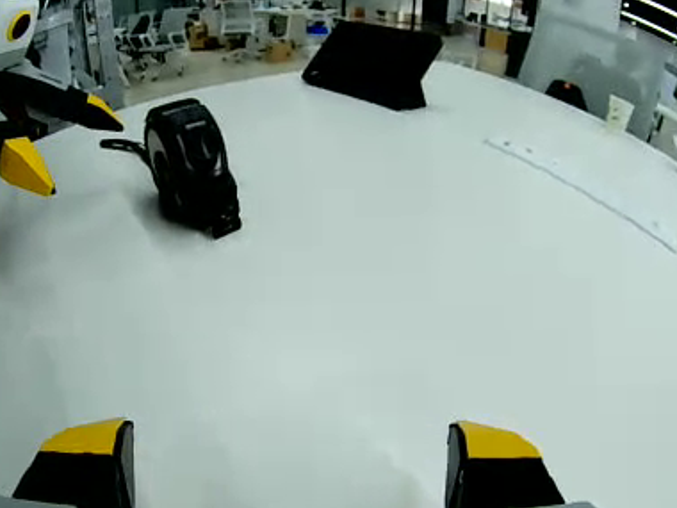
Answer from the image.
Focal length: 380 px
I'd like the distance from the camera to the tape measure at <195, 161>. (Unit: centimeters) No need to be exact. around 24 centimeters
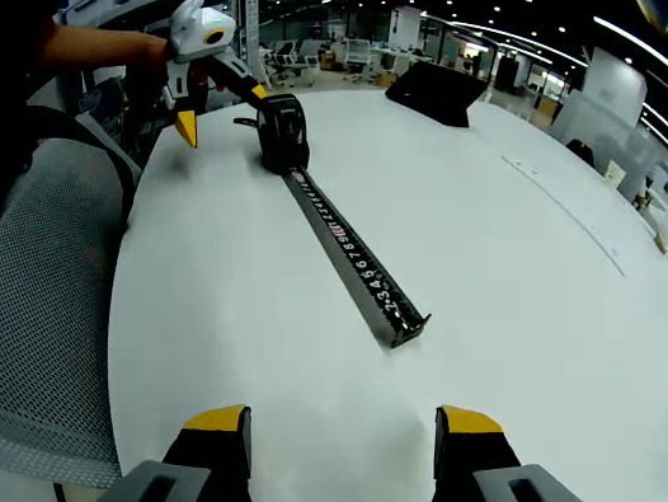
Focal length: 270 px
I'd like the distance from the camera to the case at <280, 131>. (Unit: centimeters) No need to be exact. around 27 centimeters
